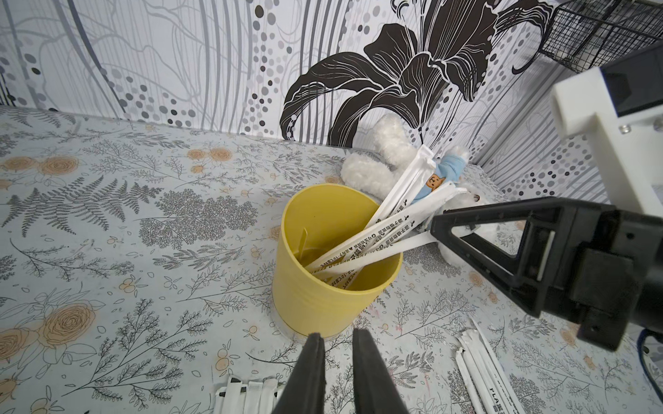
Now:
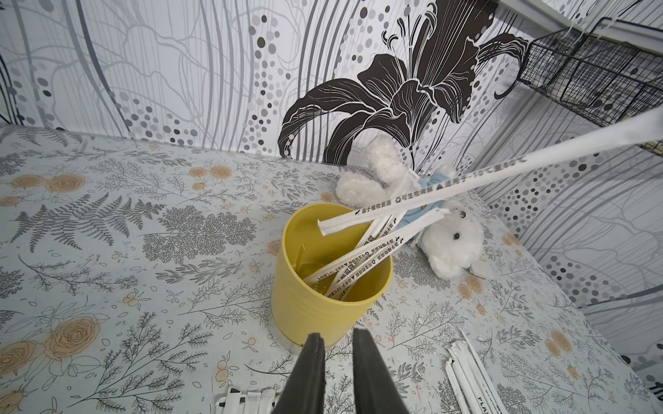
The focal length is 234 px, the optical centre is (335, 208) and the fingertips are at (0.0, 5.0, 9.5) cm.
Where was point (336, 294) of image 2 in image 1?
[340, 282]
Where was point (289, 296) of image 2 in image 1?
[291, 284]
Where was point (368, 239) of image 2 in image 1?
[377, 222]
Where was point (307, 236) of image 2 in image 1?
[309, 219]
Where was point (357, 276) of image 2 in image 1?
[363, 263]
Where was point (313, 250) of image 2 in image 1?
[316, 235]
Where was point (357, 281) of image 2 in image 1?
[363, 268]
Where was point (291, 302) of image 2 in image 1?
[293, 290]
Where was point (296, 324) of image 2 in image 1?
[298, 313]
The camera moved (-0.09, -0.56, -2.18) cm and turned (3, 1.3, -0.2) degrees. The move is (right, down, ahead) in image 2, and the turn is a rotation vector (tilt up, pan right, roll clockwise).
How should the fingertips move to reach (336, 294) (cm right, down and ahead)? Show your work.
Same point in image 1: (340, 282)
Lens distortion: small
With the camera's turn undone = (340, 282) rotated by (-3, -1.3, 0.2) degrees = (334, 296)
Disparity in x = 334 - 336 = -2 px, too small to triangulate
Estimated depth: about 27.1 cm
Right of the camera: about 0.0 cm
Down from the camera: about 9.4 cm
From the fingertips = (right, down, depth) - fingertips = (0.0, 9.4, 27.1) - (0.0, 5.0, 9.5) = (0.0, 4.4, 17.6) cm
Would closing now pinch that exact spot? no
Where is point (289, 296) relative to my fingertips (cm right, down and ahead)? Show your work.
Same point in image 1: (291, 284)
Lens distortion: small
With the camera's turn undone = (291, 284) rotated by (-3, -1.3, 0.2) degrees = (284, 298)
Disparity in x = 284 - 289 = -5 px, too small to triangulate
Estimated depth: about 21.7 cm
Right of the camera: about -4.3 cm
Down from the camera: about 7.6 cm
From the fingertips = (right, down, depth) - fingertips = (-4.3, 7.6, 21.7) - (0.0, 5.0, 9.5) = (-4.3, 2.6, 12.2) cm
Would closing now pinch that exact spot? no
